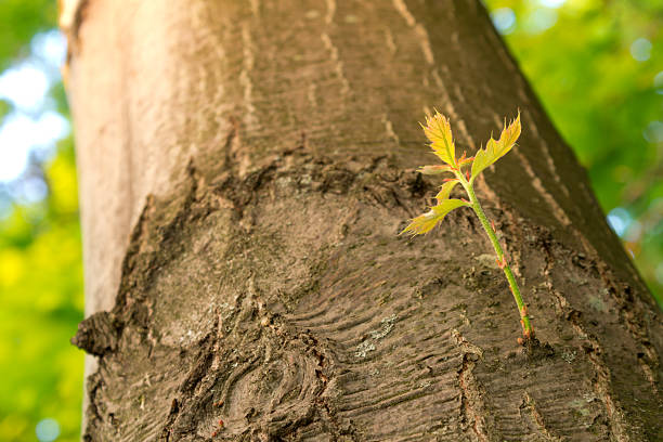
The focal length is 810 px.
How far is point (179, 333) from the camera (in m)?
0.455
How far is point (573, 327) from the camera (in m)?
0.430
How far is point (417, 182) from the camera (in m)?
0.480
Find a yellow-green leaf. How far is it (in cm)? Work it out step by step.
Location: (496, 147)
Endpoints: (472, 176), (519, 113)
Size in the image = √((519 − 472)² + (176 − 113)²) = 79 px
Actual size ≈ 3.8 cm
Depth = focal length × actual size ÷ size in the image = 810 × 3.8 ÷ 79 = 39.0 cm
